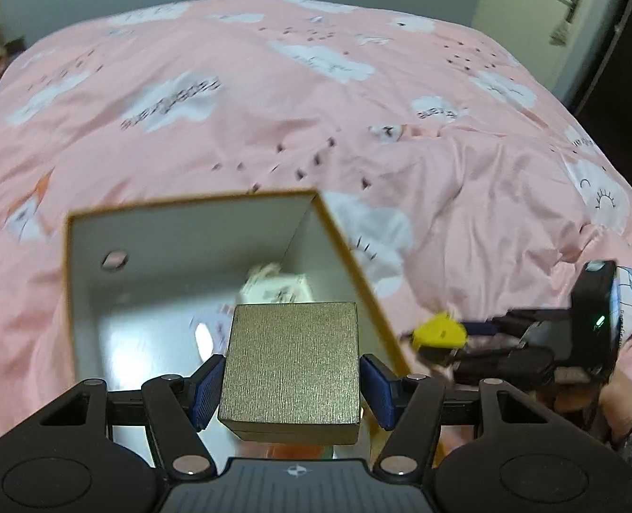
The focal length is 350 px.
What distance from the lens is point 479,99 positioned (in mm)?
755

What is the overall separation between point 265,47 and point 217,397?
0.635 meters

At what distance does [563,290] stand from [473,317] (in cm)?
15.0

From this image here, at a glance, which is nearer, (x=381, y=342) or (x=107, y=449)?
(x=107, y=449)

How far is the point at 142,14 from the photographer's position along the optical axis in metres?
0.827

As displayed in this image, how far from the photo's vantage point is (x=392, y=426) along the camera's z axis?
98mm

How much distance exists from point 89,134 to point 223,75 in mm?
240

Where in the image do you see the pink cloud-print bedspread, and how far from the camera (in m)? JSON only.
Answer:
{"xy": [295, 104], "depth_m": 0.532}

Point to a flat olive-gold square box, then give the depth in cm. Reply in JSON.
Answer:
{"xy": [292, 369], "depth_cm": 12.6}

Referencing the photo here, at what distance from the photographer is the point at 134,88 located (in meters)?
0.487

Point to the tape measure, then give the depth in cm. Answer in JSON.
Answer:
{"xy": [439, 334], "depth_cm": 34.1}

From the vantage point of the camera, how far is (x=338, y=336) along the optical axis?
135 mm

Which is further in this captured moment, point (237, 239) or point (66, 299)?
point (237, 239)

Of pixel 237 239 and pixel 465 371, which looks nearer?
pixel 465 371

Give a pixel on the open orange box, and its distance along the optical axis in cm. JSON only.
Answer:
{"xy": [181, 241], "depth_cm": 29.5}

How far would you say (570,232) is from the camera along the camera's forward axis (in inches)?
15.08

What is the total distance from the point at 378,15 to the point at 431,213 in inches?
38.95

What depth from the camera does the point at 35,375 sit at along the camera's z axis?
9.06 inches

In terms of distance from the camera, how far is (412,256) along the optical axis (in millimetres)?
408

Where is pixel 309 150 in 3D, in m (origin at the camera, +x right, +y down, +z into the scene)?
(-0.007, -0.134, 0.431)

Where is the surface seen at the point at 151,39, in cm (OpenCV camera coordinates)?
(-31.7, -43.9, 54.8)
